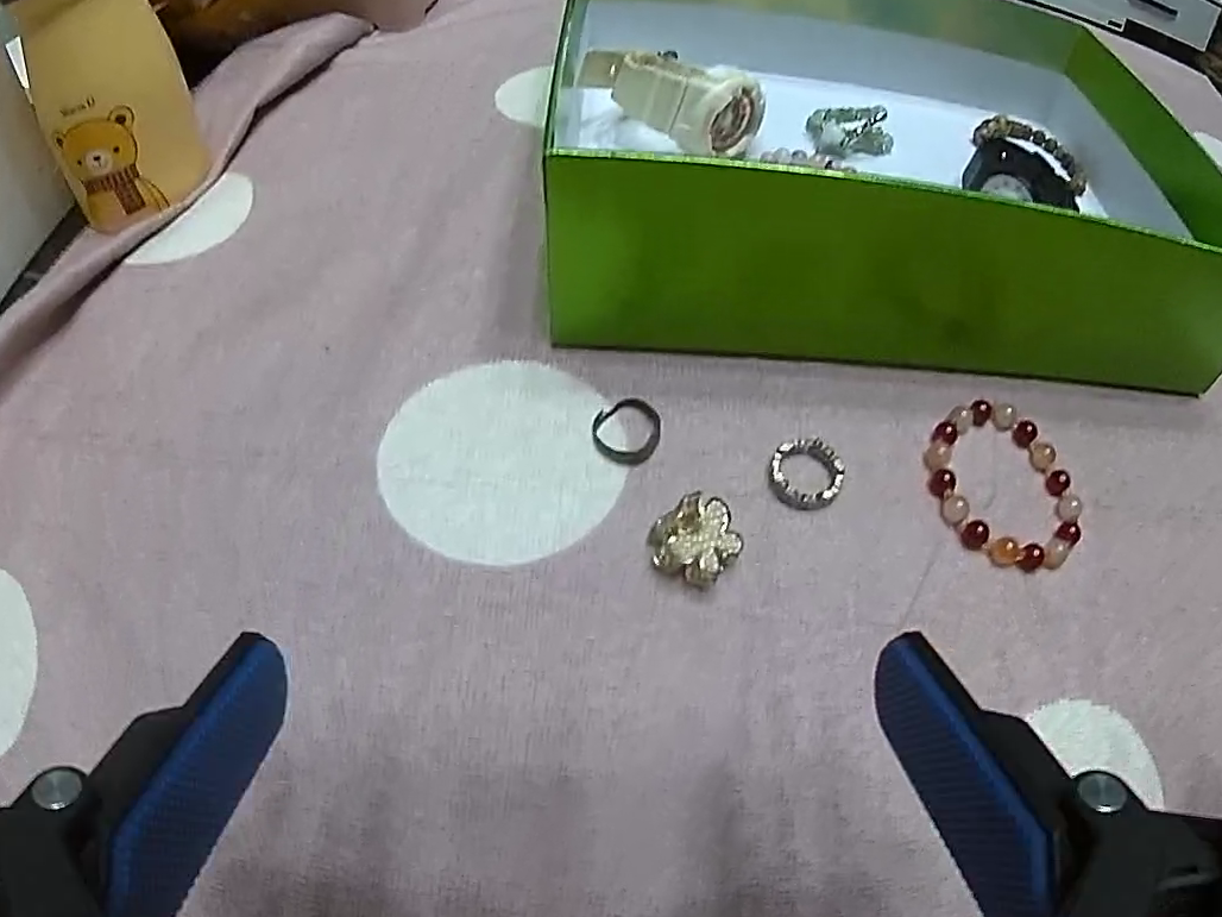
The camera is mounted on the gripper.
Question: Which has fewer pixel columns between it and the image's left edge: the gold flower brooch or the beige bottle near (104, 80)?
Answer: the beige bottle

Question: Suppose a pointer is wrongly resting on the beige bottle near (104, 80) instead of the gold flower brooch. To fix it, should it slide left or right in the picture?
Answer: right

